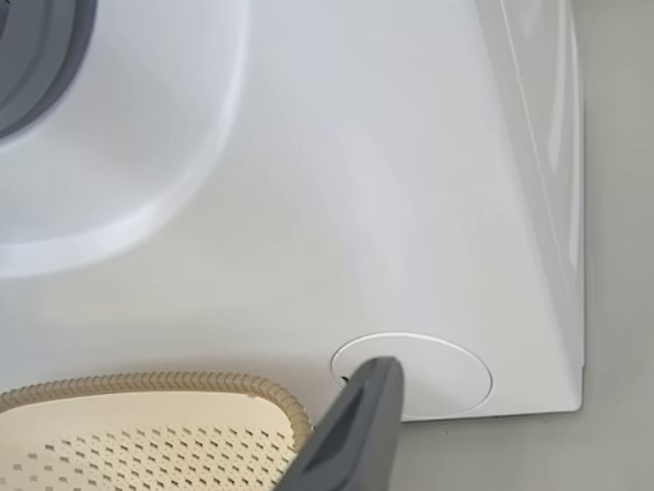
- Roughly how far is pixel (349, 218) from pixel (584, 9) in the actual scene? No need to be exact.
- About 61 centimeters
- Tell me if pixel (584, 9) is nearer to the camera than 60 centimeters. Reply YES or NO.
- NO
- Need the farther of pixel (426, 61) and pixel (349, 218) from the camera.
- Pixel (349, 218)
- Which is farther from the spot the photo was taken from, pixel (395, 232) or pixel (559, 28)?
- Pixel (559, 28)
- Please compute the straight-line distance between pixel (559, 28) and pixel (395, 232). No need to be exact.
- About 24 centimeters
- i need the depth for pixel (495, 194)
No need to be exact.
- About 32 centimeters
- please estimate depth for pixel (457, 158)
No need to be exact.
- About 31 centimeters
